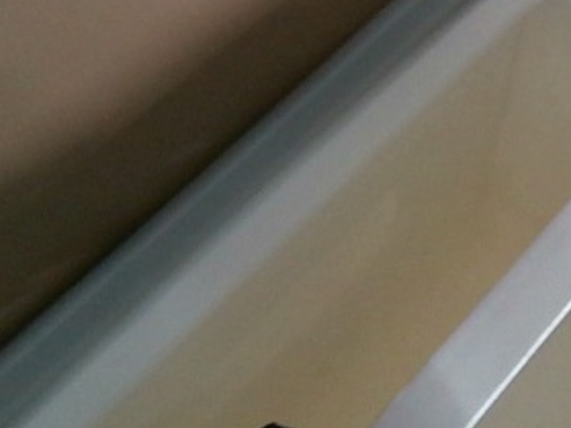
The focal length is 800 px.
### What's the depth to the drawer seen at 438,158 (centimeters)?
24.7 cm.

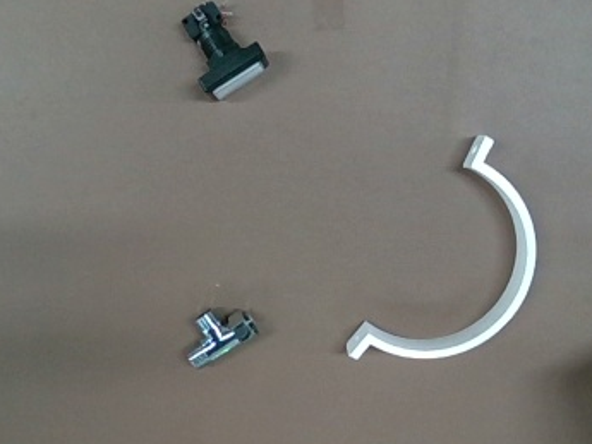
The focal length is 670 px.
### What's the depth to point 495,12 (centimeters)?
50.1 cm.

